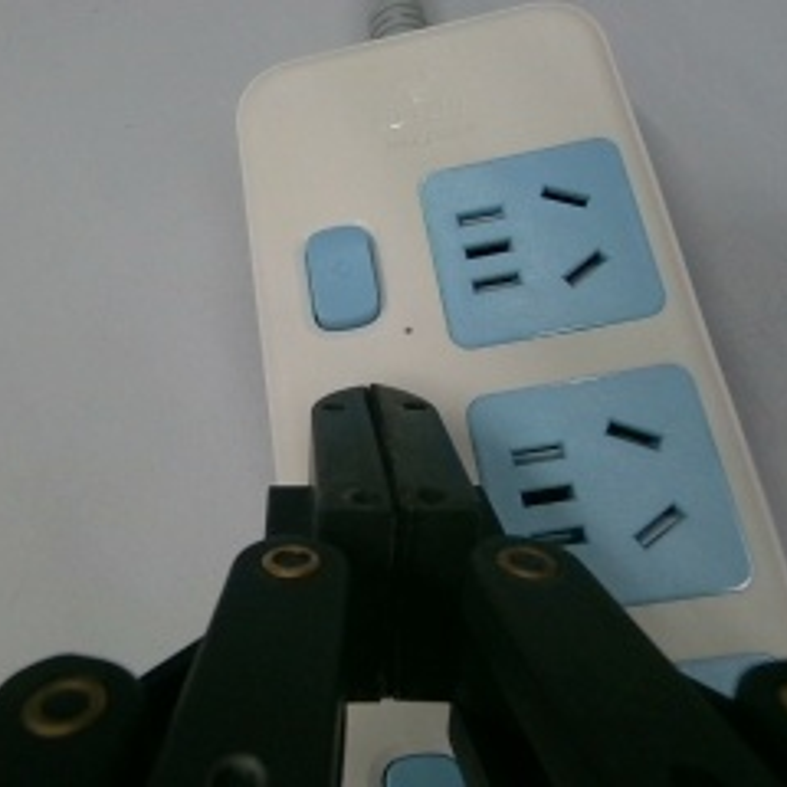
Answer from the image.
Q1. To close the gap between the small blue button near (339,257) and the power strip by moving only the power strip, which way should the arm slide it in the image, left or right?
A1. Left

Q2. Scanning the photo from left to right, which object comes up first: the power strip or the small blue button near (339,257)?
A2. The small blue button

